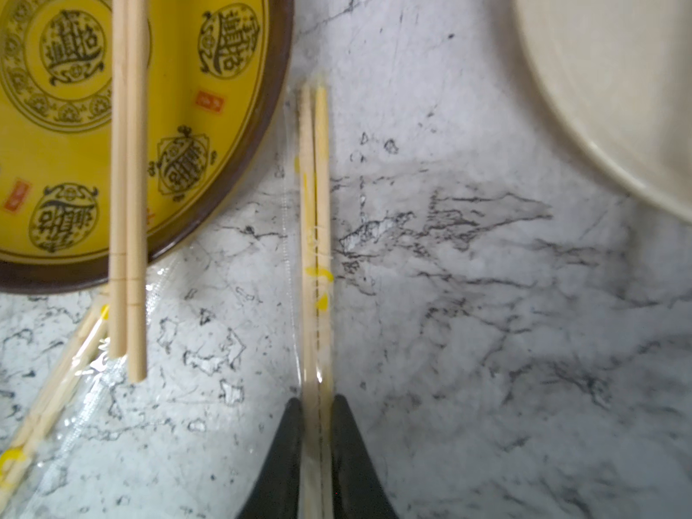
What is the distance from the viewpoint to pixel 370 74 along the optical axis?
0.100m

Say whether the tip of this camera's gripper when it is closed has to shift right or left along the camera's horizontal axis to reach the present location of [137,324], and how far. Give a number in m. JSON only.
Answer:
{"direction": "left", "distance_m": 0.047}

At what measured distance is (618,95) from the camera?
10.1cm

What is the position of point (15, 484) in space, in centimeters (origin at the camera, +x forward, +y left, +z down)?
(9.3, 11.8, 7.5)

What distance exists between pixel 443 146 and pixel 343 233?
0.044 m

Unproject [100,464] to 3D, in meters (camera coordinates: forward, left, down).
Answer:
(0.096, 0.087, 0.068)

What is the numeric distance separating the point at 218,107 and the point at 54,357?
101 millimetres

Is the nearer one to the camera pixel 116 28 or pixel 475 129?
pixel 116 28

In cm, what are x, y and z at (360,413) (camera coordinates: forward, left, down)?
(10.2, -0.4, 4.9)

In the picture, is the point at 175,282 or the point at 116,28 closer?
the point at 116,28

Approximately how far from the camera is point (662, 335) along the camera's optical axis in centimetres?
10.7

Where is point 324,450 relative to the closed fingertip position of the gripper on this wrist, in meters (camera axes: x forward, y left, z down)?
(0.003, -0.001, 0.011)

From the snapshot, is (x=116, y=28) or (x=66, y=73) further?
(x=66, y=73)

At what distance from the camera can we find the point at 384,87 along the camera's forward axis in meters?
0.101

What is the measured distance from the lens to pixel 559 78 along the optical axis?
9.3cm

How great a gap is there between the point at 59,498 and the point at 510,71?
0.210m

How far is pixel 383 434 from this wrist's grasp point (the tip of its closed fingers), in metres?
0.024

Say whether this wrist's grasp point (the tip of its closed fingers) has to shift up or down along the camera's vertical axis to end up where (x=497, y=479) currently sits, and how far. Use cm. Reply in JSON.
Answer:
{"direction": "down", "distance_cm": 2.0}

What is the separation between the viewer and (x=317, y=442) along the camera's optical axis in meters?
0.098

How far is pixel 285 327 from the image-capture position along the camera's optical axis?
9.9cm

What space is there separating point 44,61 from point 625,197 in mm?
203

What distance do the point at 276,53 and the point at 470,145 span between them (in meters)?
0.069

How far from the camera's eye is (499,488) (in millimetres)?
105

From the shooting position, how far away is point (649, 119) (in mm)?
102

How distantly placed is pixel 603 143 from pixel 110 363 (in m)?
0.176
